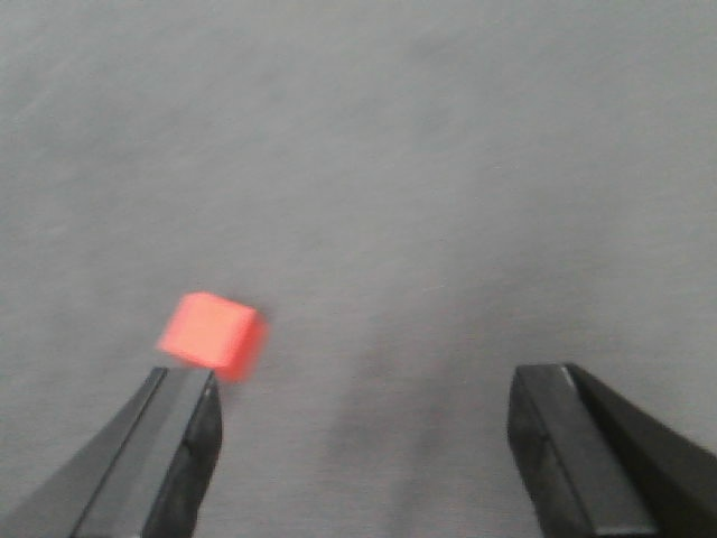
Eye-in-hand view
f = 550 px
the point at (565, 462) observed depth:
0.090 meters
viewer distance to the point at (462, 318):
0.324 meters
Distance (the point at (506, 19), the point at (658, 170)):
0.165 meters
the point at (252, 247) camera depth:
0.356 meters
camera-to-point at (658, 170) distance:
0.358 meters
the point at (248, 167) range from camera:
0.384 meters
